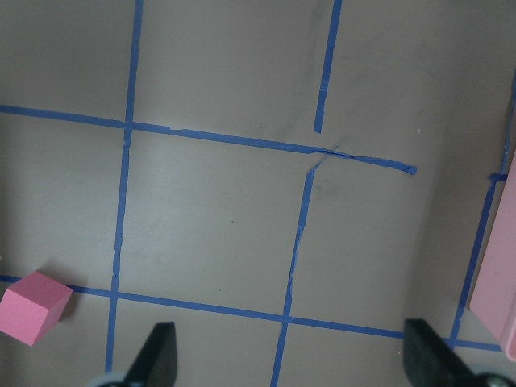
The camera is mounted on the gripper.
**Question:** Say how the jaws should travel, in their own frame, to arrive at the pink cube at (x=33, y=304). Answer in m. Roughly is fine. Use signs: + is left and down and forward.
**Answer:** [0.29, 0.11, 0.29]

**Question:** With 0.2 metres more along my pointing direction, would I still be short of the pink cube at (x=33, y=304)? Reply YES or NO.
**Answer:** YES.

